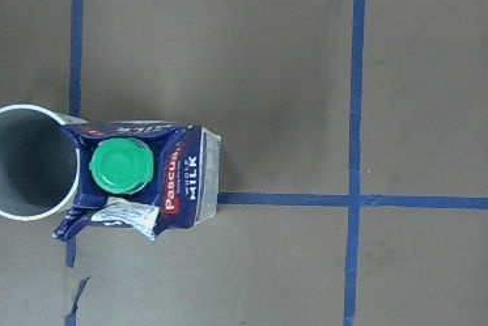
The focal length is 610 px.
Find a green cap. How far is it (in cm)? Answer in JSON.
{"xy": [121, 164], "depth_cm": 33.2}
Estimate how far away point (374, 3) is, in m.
0.520
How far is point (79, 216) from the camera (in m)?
0.335
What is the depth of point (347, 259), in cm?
52.9
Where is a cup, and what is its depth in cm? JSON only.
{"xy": [22, 163], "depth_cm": 51.1}
